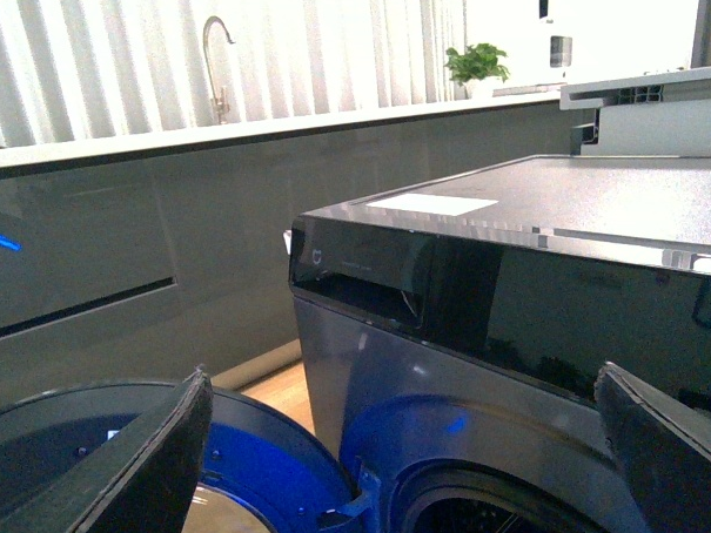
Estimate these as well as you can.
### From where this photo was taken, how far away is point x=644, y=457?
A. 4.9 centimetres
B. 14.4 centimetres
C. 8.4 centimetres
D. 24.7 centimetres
C

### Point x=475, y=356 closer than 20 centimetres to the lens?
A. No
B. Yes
A

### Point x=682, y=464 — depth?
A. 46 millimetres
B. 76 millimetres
B

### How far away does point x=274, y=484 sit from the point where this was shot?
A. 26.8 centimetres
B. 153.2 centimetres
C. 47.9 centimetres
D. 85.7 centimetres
C

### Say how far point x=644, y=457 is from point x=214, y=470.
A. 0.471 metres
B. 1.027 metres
A

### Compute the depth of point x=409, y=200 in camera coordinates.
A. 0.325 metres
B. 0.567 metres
B

